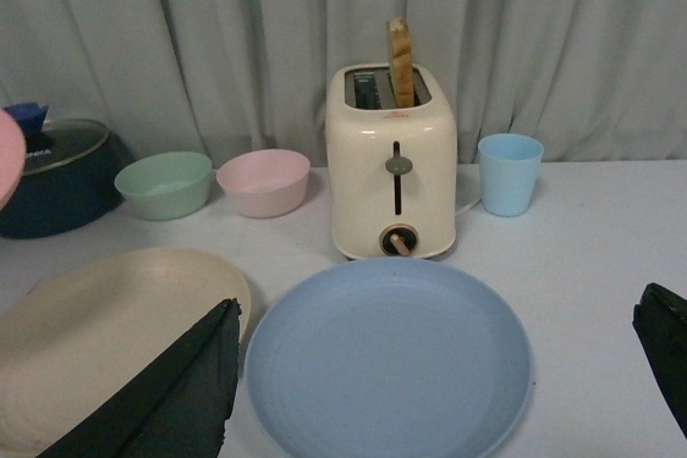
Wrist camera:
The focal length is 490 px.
Laying a cloth over one half of the frame, left or right, which half leaves the part of the beige plate at (81, 336) covered? -> Left
For the longest reach from an image edge to the beige plate at (81, 336), should the arm enter from the right or left edge? -> Right
